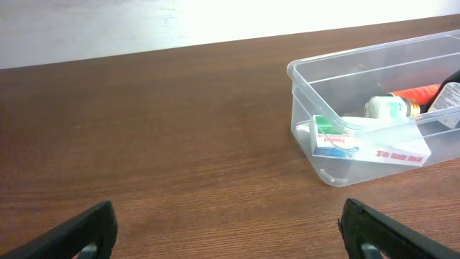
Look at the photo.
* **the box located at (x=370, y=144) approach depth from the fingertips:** 13.2 centimetres
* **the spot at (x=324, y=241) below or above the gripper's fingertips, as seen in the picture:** below
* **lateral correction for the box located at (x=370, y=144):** right
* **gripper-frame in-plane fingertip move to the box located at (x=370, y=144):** right 14.0 centimetres / down 4.3 centimetres
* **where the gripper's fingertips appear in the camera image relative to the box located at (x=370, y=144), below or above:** below
